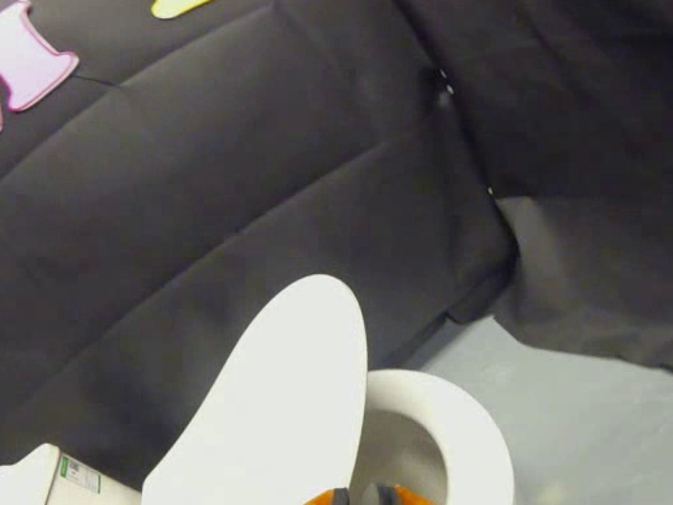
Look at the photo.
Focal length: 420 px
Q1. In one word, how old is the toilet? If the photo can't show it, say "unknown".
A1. Unknown

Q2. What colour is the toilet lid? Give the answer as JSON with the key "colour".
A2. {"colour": "white"}

Q3. Distance of the black cloth wall @ <167, 232> from the lens?
A3. Close to 78.0 centimetres.

Q4. Tell me the distance between the camera and point <528, 291>.
A4. It's 104.8 centimetres away.

Q5. Depth-wise, how much farther is point <508, 367> than the pale grey floor @ <663, 453>?
A5. by 39.4 centimetres

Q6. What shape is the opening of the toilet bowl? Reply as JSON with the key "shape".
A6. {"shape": "oval"}

